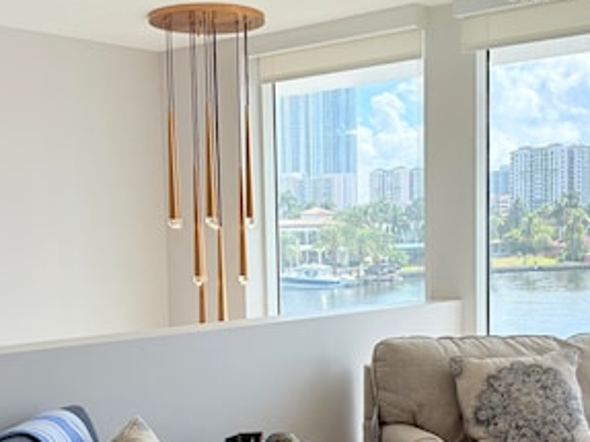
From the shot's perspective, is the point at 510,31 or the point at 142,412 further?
the point at 510,31

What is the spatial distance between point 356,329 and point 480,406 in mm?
674

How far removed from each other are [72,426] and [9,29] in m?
2.96

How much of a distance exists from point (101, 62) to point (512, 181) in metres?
2.33

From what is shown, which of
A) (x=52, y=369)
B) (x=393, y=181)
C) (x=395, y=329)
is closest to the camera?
(x=52, y=369)

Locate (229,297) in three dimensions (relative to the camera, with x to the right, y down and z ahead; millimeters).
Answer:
(-371, 431, 5403)

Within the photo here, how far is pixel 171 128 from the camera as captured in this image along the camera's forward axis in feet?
15.6

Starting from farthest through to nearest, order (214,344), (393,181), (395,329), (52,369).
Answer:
(393,181)
(395,329)
(214,344)
(52,369)

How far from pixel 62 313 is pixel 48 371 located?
7.93 ft

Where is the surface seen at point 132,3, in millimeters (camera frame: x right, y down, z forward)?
(-743, -988, 4521)

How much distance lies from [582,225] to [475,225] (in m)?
0.49

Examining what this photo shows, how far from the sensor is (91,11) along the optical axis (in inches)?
183

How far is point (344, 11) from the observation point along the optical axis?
4.83 meters

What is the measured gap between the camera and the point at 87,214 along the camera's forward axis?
528cm

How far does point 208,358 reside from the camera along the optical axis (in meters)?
3.28

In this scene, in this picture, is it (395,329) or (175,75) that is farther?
(175,75)

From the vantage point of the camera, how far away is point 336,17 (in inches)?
195

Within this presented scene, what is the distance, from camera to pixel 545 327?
4.43 metres

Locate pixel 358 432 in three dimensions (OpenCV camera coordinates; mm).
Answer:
(269, 894, 4002)

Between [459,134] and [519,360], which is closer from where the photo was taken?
[519,360]

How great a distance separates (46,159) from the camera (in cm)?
509

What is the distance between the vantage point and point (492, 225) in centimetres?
462

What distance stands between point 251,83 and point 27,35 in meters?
1.21
